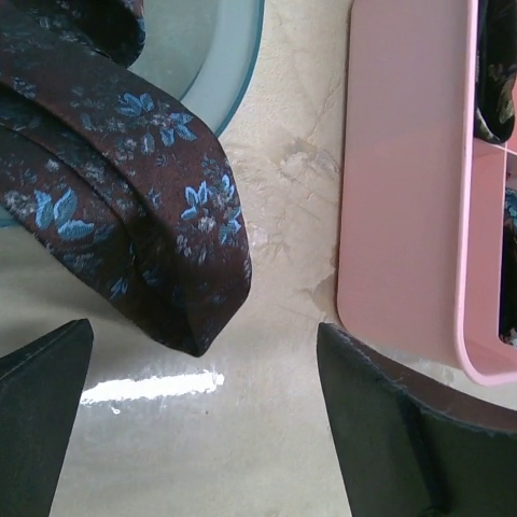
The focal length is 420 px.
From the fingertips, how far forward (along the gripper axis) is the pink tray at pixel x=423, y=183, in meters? ~0.075 meters.
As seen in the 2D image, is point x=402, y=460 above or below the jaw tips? Below.
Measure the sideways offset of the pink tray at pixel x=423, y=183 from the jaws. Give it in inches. 4.0 inches to the right.
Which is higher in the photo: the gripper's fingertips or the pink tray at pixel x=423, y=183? The pink tray at pixel x=423, y=183.
